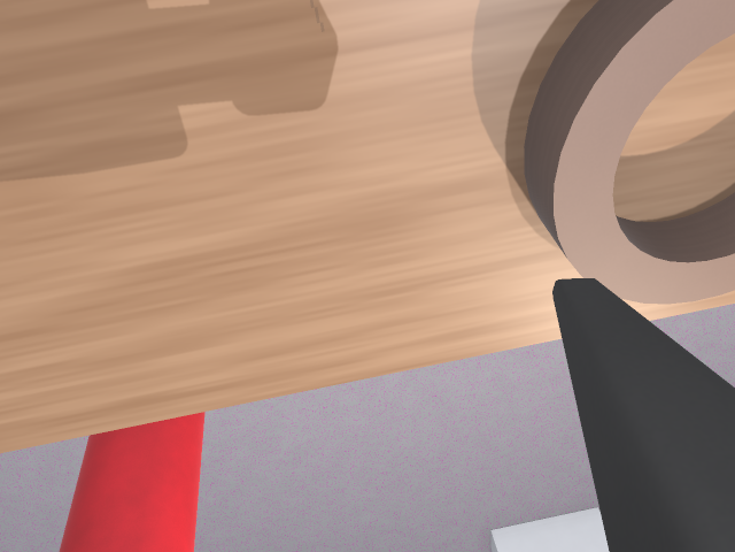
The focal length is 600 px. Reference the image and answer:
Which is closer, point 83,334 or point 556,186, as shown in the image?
point 556,186

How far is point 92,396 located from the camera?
0.737ft

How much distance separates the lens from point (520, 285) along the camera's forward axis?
22.2cm

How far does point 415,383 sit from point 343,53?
1573 millimetres

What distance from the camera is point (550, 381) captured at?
1.769m

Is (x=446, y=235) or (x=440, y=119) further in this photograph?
(x=446, y=235)

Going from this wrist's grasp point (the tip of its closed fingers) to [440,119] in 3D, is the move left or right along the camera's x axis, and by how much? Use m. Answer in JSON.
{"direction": "right", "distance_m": 0.039}

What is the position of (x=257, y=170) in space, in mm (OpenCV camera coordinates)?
(-32, -31, 178)

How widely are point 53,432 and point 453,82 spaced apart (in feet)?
0.647

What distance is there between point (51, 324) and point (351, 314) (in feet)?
0.334

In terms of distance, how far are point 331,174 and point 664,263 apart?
4.33 inches

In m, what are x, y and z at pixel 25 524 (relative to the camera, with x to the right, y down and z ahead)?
(-1.035, 0.753, 1.820)

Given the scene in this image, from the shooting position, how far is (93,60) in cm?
15.2

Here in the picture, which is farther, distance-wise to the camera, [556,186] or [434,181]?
[434,181]

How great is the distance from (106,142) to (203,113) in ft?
0.093

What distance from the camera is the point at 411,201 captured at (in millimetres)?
193

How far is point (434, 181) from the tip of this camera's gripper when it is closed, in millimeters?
107

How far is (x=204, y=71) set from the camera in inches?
6.23

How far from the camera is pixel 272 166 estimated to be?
0.583 ft

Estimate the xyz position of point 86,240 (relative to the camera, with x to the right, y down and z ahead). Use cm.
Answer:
(-8.6, -1.1, 18.4)

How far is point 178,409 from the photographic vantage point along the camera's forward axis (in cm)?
23.6

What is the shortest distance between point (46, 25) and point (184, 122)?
0.039 metres

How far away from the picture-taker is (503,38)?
16.5 centimetres

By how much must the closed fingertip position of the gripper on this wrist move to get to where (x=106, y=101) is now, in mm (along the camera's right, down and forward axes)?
(-52, -49, 64)
